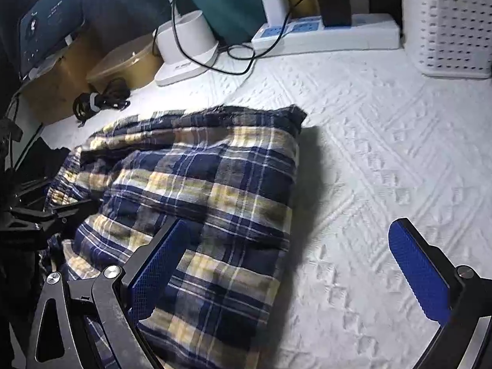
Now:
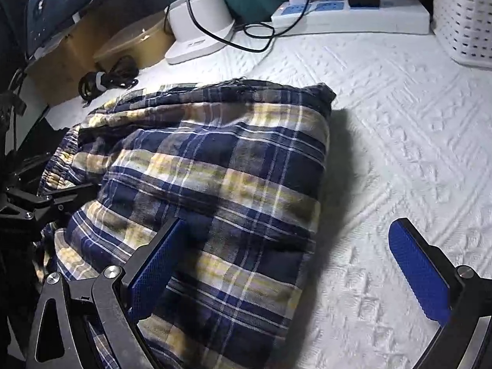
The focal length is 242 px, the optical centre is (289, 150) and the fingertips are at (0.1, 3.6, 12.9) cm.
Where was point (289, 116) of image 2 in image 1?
[263, 137]
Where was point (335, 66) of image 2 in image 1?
[309, 86]
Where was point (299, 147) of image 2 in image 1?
[271, 163]
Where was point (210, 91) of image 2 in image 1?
[196, 118]
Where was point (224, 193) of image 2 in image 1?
[211, 203]
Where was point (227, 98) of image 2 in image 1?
[211, 124]
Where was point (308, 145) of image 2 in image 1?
[279, 161]
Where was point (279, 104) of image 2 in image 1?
[254, 127]
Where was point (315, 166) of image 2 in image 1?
[286, 178]
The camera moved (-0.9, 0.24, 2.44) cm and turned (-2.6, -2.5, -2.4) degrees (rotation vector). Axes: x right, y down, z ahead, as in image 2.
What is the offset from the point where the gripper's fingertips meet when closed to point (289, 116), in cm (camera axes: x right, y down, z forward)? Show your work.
In image 1: (263, 137)
Lens distortion: small
With the camera's turn undone = (263, 137) rotated by (2.6, 2.5, 2.4) degrees = (274, 125)
Shift in x = 274 - 289 = -15 px
Pixels from centre = 274 - 289 = -15 px
Depth = (focal length × move right - pixels from centre × move ahead) / shift = (242 × (-0.9) - (-15) × 2.44) / (-15) = (-217.8 - (-36.6)) / (-15) = -181.2 / (-15) = 12.1 cm
Right of the camera = (x - centre x) × depth / focal length = (289 - 289) × 12.1 / 242 = 0.0 cm
Down from the camera = (y - centre y) × depth / focal length = (116 - 150) × 12.1 / 242 = -1.7 cm
From the fingertips = (right, down, depth) - fingertips = (0.0, -1.7, 12.1) - (0.1, 3.6, 12.9) = (-0.1, -5.3, -0.8) cm
Is that point where the fingertips would close? no
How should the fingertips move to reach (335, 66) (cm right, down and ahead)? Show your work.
In image 1: (309, 86)
Lens distortion: too large to triangulate
Depth ≈ 20.9 cm
Right of the camera ≈ 4.2 cm
Down from the camera ≈ -7.7 cm
From the fingertips = (right, down, depth) - fingertips = (4.2, -7.7, 20.9) - (0.1, 3.6, 12.9) = (4.1, -11.3, 8.0) cm
Is that point where the fingertips would close? no
